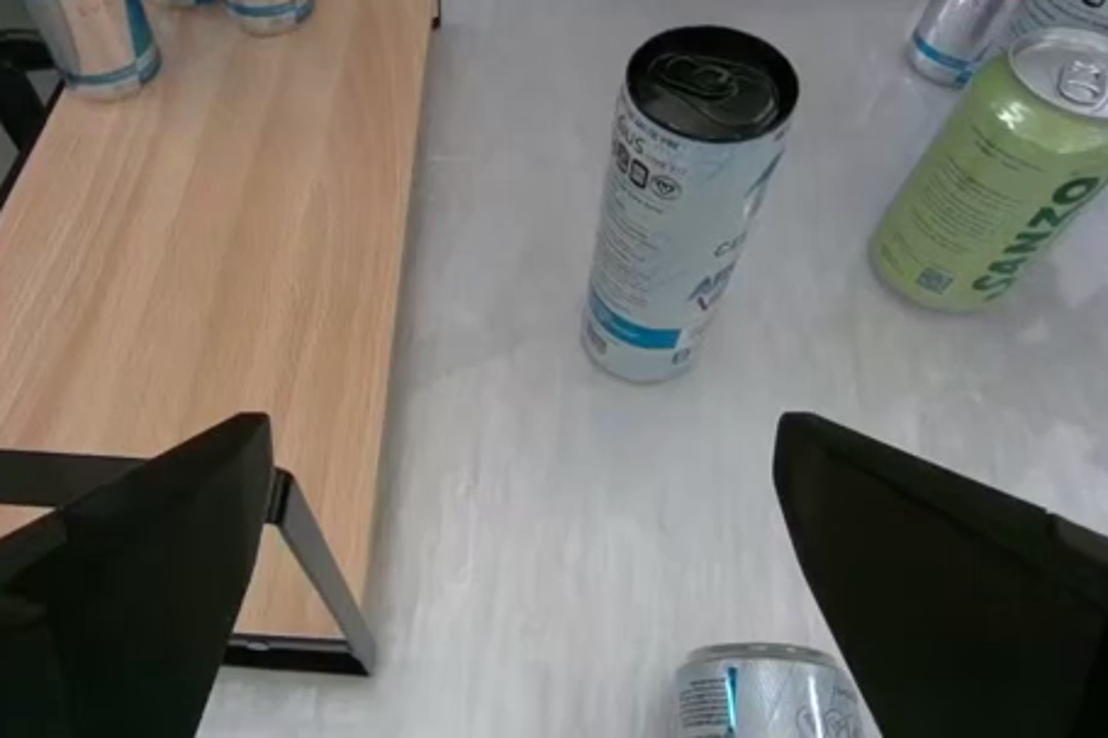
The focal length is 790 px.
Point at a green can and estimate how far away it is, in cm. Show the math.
Location: (1050, 125)
Edge pixels: (956, 112), (1068, 220)
Span in pixels = sqrt((1068 - 956)^2 + (220 - 112)^2) = 156 px
Actual span ≈ 6.2 cm
Distance from the camera = focal length * actual span / span in pixels = 790 * 6.2 / 156 = 31.4 cm
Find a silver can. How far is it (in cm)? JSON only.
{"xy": [758, 690], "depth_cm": 24.0}
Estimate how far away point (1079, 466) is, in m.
0.337
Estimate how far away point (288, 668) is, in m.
0.296
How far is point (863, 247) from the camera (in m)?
0.409
